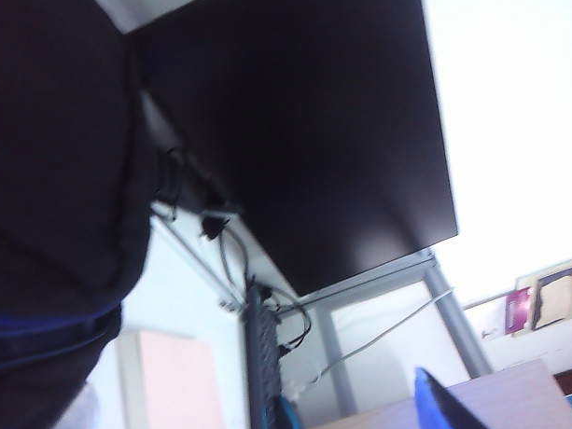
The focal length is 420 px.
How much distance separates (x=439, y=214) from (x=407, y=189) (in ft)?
0.30

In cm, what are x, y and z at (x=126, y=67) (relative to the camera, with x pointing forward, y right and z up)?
(33.0, -12.3, 11.3)

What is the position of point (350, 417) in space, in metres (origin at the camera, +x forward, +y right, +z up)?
(0.733, 0.111, -0.351)

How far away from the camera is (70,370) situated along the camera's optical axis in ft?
0.77

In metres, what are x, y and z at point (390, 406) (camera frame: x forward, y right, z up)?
(0.718, 0.177, -0.326)

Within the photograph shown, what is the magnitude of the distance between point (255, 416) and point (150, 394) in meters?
0.27

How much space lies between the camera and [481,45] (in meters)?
0.62

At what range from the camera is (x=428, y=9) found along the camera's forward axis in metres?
0.56

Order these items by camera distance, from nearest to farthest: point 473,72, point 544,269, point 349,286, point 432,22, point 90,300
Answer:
point 90,300 → point 432,22 → point 473,72 → point 349,286 → point 544,269

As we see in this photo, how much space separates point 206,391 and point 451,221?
0.47m

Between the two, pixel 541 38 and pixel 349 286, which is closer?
pixel 541 38

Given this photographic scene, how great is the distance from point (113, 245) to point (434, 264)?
868 mm

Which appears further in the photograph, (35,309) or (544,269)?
(544,269)

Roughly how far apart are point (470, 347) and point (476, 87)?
501 mm

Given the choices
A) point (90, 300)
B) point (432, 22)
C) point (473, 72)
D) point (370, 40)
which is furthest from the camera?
point (473, 72)

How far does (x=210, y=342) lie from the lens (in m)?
0.57

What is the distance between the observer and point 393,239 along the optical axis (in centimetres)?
72.0

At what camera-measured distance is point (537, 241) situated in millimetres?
1033

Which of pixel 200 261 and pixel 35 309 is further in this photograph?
pixel 200 261

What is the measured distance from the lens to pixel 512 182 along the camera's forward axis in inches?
33.71

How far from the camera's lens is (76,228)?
0.21 metres

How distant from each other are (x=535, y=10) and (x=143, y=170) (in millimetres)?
601

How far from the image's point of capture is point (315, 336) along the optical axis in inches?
38.34
